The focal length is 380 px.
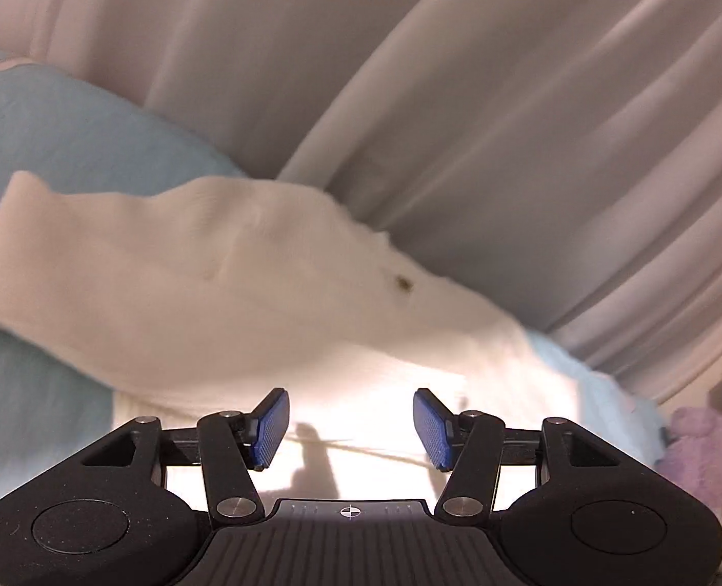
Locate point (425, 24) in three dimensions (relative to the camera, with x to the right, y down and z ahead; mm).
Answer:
(60, -240, 278)

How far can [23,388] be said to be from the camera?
4.77 inches

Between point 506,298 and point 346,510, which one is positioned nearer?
point 346,510

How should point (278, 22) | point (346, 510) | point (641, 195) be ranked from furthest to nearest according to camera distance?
1. point (641, 195)
2. point (278, 22)
3. point (346, 510)

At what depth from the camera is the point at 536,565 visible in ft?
0.141

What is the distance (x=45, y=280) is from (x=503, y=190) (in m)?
0.455

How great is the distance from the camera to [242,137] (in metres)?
0.383

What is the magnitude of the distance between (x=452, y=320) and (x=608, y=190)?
11.60 inches

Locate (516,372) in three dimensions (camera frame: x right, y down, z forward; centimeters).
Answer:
(16.1, 8.0, 36.7)

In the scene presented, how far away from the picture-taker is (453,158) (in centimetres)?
40.9

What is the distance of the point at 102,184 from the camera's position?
22.6 cm

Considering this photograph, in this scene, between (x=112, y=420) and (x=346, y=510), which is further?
(x=112, y=420)

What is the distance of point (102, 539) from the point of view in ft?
0.138

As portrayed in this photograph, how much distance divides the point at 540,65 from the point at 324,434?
0.402m

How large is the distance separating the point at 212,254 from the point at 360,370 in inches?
4.93

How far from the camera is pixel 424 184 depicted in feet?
1.425

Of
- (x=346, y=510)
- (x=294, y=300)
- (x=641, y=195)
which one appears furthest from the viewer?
(x=641, y=195)

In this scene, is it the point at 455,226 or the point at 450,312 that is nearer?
the point at 450,312

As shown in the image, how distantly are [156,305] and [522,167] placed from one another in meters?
0.403

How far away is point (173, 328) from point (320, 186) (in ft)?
0.901

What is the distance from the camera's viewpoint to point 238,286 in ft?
0.781

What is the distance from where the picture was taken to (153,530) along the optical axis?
0.157ft

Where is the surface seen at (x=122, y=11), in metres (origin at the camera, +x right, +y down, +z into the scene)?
(-0.249, -0.304, 0.263)
